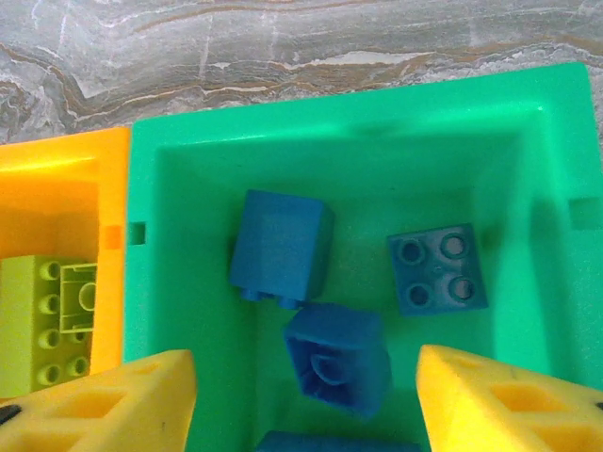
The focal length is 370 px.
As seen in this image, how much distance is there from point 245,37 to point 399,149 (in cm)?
13.0

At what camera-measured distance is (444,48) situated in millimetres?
167

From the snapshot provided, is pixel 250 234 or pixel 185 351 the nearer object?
pixel 185 351

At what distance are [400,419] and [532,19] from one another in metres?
0.181

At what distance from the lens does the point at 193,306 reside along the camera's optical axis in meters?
0.124

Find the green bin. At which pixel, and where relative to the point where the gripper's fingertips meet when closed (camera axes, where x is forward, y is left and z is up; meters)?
(358, 141), offset (0.011, -0.015, 0.059)

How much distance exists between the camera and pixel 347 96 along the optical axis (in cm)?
9.7

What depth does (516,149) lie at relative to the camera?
0.104 meters

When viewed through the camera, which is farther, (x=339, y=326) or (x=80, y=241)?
(x=80, y=241)

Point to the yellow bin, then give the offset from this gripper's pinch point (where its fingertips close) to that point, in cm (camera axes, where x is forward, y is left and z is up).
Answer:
[57, 179], offset (4.7, 9.6, 5.4)

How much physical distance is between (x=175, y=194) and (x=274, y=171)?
0.111 ft

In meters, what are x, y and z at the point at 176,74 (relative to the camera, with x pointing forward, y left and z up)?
(0.204, 0.070, 0.085)

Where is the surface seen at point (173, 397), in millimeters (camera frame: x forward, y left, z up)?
(80, 28, -37)

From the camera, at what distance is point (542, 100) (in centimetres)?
8.6

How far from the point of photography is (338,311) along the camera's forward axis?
0.487 feet

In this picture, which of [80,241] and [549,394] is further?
[80,241]

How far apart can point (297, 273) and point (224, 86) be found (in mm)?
116

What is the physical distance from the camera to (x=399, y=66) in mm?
172

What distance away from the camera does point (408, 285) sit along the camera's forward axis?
14.1cm
